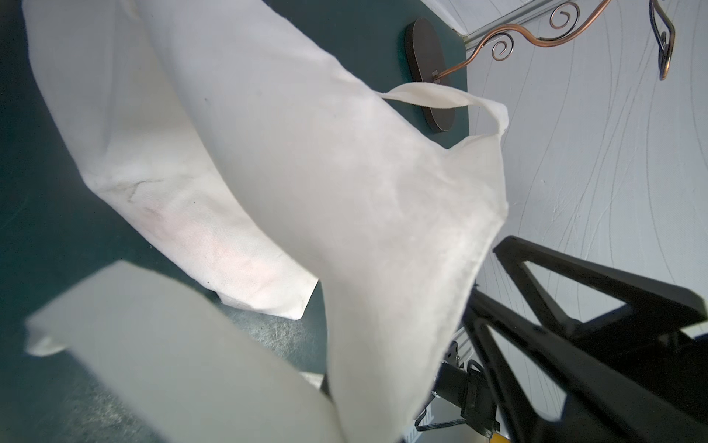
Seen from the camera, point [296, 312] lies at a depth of 31 cm.
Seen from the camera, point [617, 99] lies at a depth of 52 cm.
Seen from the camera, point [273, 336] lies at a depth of 30 cm.
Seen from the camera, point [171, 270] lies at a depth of 23 cm.
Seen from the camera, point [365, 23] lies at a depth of 40 cm.
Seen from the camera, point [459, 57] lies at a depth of 65 cm.
